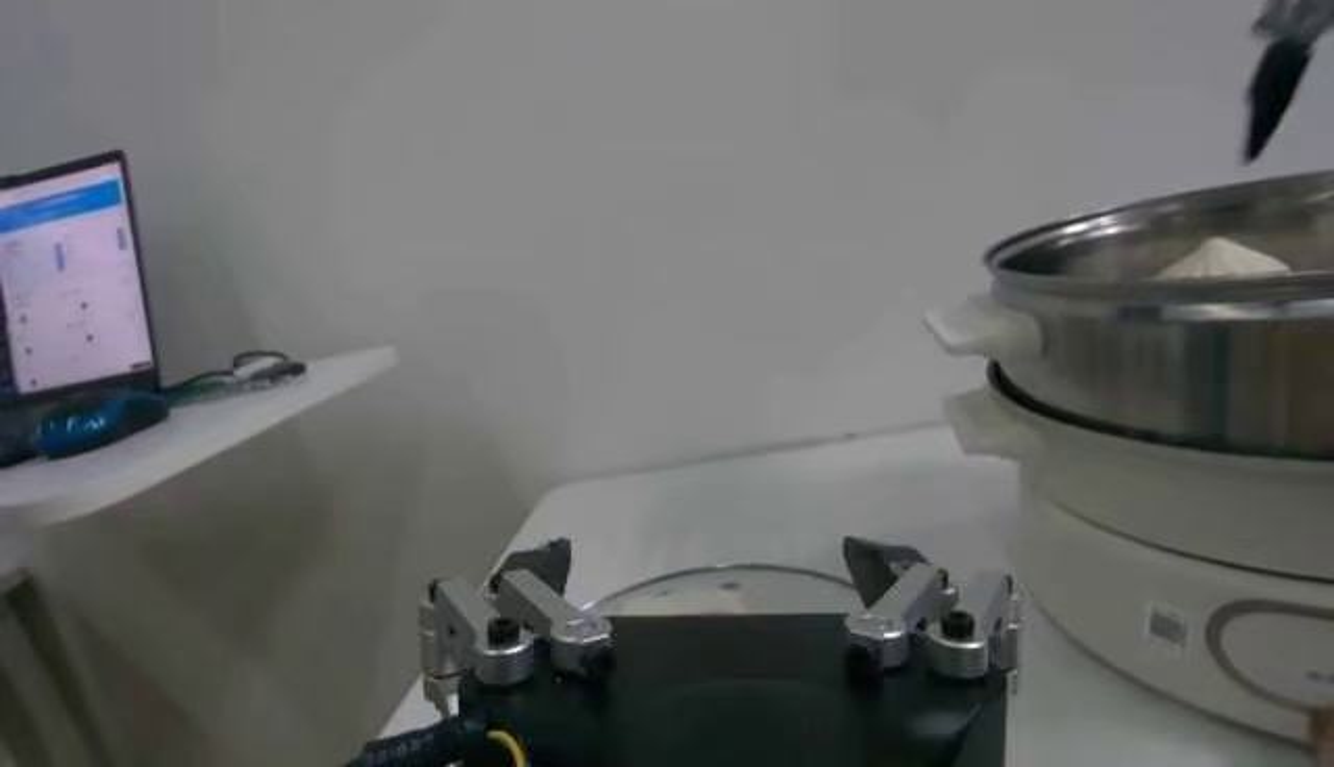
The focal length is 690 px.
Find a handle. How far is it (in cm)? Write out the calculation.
Pixel: (980, 328)
Opposite edges: (926, 318), (1038, 334)
Size in the image = √((1038 − 926)² + (334 − 318)²) = 113 px
Physical size ≈ 6.4 cm
Distance = focal length × physical size / size in the image = 690 × 6.4 / 113 = 39.1 cm
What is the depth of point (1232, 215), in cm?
45.4
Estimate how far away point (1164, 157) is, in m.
0.637
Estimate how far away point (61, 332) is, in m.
0.713
